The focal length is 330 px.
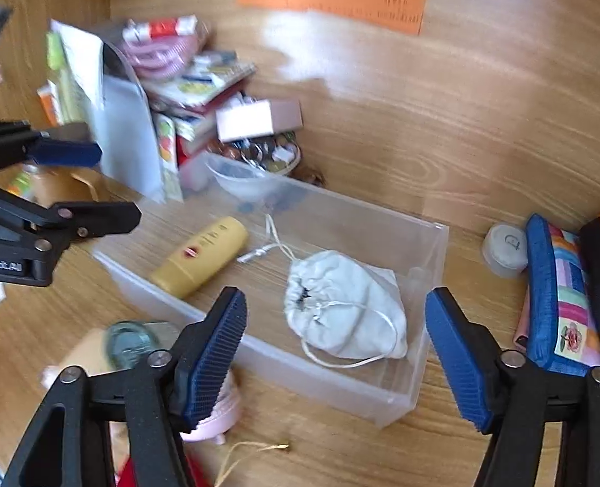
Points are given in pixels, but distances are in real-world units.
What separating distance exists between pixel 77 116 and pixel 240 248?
0.959ft

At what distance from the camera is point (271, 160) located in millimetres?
355

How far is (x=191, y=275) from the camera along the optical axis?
0.282 meters

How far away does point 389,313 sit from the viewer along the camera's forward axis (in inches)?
9.39

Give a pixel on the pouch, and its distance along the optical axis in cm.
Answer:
(344, 310), 24.6 cm

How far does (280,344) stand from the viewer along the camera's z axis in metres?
0.270

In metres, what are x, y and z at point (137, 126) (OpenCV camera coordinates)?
(-0.188, -0.126, 0.321)

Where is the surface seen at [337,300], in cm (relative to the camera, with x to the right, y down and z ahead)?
(2.9, 4.4, 25.1)

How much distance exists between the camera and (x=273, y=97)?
0.371 metres

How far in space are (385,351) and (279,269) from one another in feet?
0.449

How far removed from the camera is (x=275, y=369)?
0.215 meters

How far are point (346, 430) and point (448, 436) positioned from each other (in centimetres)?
8.4

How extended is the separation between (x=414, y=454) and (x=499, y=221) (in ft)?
0.939

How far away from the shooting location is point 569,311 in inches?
8.46

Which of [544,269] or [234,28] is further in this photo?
[234,28]

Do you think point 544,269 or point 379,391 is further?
point 544,269

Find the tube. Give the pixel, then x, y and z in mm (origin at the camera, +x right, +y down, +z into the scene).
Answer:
[201, 257], at (-91, 14, 294)

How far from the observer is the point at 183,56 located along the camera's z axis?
0.294m
